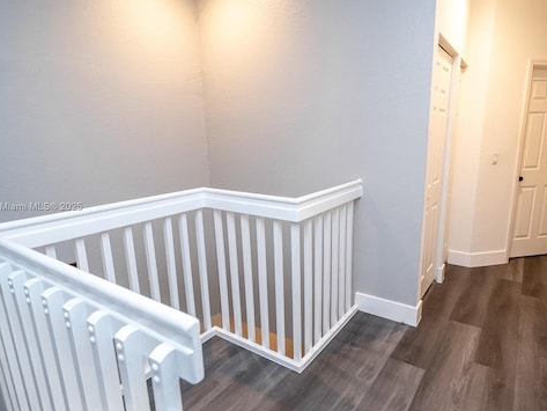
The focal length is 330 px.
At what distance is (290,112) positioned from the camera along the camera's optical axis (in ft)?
8.73

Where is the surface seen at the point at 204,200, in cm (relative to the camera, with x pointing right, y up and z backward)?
(-43, 3, -215)

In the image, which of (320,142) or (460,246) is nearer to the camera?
(320,142)

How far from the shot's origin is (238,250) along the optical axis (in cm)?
324

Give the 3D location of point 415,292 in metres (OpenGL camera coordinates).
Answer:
(1.03, -0.63, -2.30)

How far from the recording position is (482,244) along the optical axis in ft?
10.7

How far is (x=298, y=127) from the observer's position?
2.64 m

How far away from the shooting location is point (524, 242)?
340cm

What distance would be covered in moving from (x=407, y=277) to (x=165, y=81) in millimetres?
2508

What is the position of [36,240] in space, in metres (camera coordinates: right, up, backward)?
(-0.97, -0.14, -1.47)

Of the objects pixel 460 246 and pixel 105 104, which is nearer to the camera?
pixel 105 104

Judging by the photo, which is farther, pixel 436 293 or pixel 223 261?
pixel 436 293

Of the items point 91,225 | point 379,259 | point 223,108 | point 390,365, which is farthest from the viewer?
point 223,108

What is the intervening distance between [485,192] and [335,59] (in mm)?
2087

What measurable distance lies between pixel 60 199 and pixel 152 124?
90 cm

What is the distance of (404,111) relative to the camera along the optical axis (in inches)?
84.1

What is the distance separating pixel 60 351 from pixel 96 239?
1614 mm

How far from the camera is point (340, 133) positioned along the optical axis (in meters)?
2.43

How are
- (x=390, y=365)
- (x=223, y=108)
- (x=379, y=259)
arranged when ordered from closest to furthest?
(x=390, y=365)
(x=379, y=259)
(x=223, y=108)

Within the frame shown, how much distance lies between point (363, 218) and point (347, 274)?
45 centimetres

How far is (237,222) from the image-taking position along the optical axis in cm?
336

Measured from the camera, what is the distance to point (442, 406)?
5.35 feet

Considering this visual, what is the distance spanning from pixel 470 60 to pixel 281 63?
1893 mm
